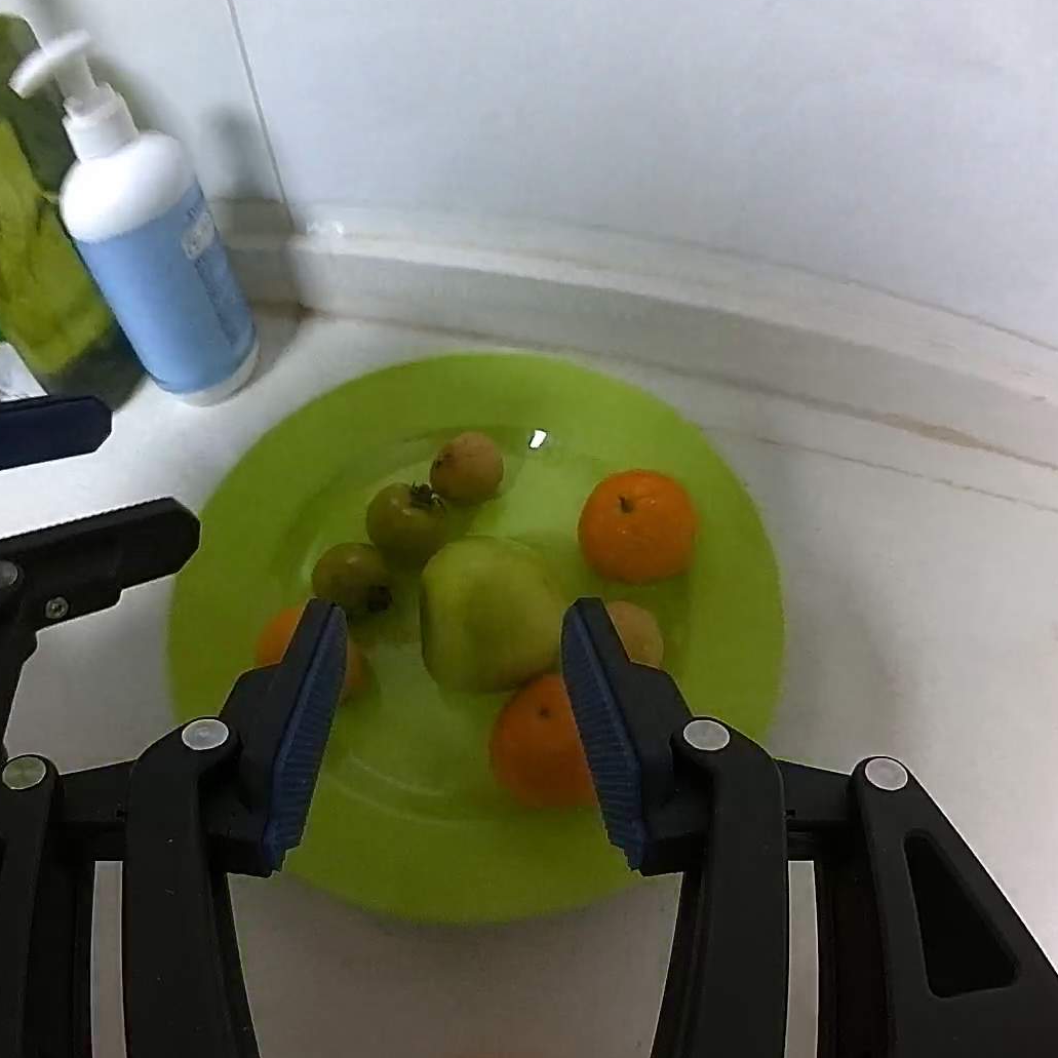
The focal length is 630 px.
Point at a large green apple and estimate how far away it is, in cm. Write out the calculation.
Pixel: (493, 601)
Edges: (494, 538), (494, 691)
Span in the image = 691 - 538 = 153 px
True span ≈ 4.6 cm
Depth = focal length · true span / span in the image = 630 · 4.6 / 153 = 18.9 cm
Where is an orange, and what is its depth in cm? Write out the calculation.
Pixel: (635, 533)
Edges: (578, 526), (697, 526)
Span in the image = 697 - 578 = 119 px
True span ≈ 4.1 cm
Depth = focal length · true span / span in the image = 630 · 4.1 / 119 = 21.7 cm
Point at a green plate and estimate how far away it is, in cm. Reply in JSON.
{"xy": [413, 833], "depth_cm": 17.0}
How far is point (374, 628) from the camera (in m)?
0.22
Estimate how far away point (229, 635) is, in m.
0.21
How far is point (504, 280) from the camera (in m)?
0.28
